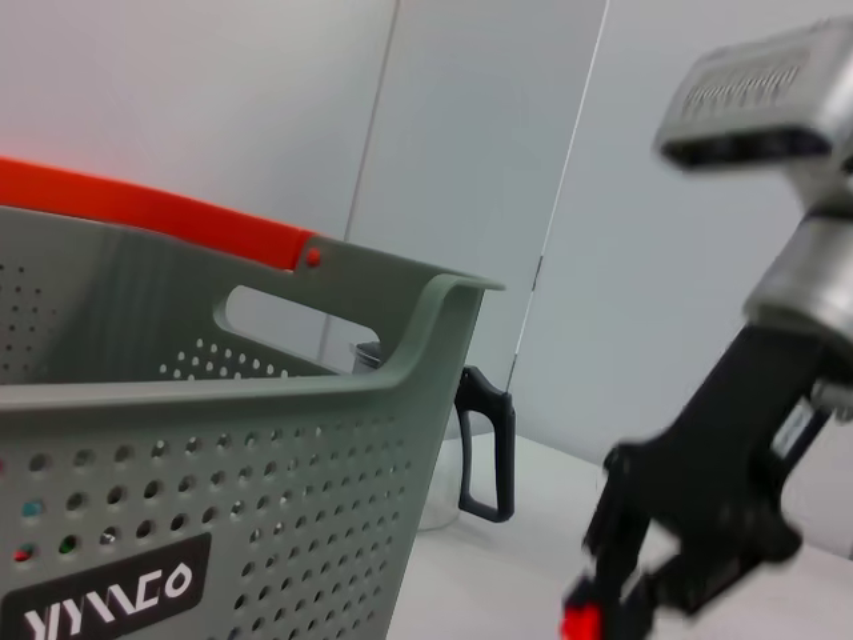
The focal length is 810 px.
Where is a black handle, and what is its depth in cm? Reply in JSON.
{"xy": [477, 396], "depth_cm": 56.6}
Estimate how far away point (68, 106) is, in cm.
42.6
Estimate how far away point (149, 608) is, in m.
0.210
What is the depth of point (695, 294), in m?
0.864
